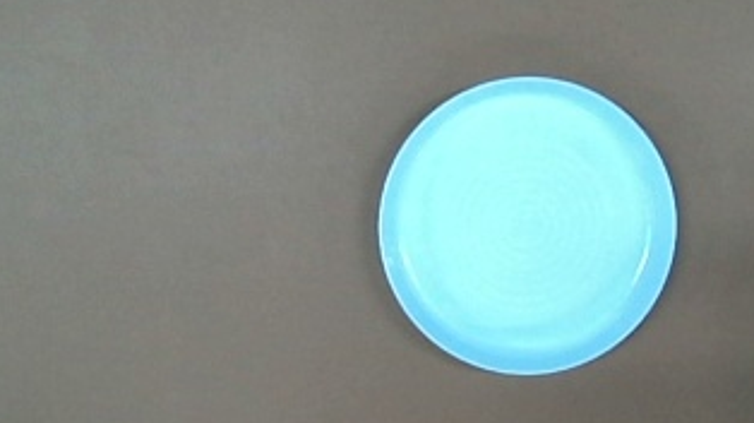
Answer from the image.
Would the light blue plate near (524,212) go between two walls 9.3 centimetres apart? (Y/N)
N.
